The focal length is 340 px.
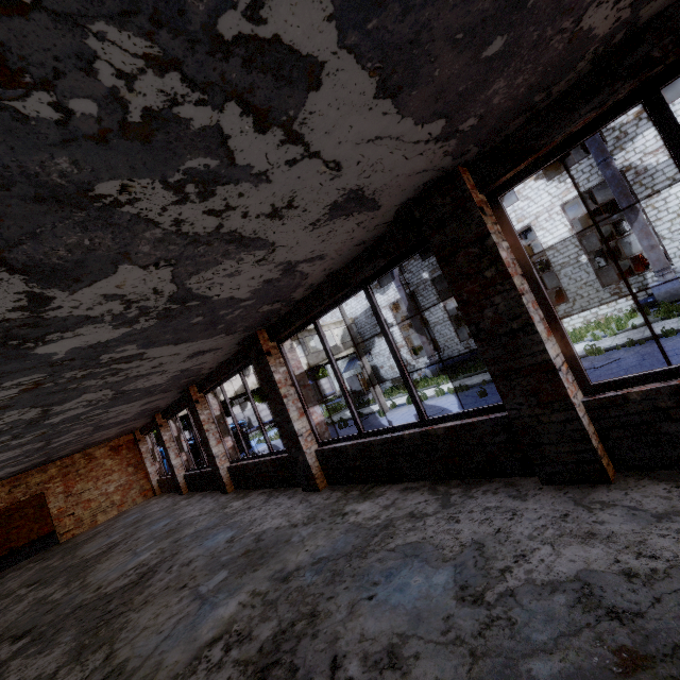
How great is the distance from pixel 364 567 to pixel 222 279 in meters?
3.21

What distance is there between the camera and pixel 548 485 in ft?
11.0

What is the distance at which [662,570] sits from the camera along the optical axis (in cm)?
200

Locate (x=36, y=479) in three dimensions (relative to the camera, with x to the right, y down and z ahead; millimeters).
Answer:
(-12567, 5788, 14086)

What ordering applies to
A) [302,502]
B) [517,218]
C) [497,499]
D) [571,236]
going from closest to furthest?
[497,499], [302,502], [571,236], [517,218]

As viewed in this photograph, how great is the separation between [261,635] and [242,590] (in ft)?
3.43

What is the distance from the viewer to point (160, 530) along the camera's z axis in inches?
333

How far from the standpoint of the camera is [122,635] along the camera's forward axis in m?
3.97

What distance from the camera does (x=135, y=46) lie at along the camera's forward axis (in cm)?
126

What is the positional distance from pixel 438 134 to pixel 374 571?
3805mm

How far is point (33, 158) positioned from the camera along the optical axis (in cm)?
151

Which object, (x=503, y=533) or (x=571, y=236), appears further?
(x=571, y=236)

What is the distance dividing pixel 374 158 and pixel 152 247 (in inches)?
70.6

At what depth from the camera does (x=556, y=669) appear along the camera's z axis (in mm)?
1721

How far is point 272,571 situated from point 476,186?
15.7 ft

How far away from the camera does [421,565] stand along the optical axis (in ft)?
9.71

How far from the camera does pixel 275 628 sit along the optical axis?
295cm

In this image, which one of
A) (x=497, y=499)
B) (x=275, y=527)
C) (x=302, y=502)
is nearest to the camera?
(x=497, y=499)

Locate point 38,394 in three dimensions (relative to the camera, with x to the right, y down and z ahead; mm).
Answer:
(-4253, 773, 4801)

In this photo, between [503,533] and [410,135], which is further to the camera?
[503,533]

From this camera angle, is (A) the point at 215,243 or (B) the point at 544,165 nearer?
(A) the point at 215,243

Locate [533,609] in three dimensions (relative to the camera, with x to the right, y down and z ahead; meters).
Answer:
(1.20, 1.66, 2.10)

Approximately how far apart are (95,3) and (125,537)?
11.9m
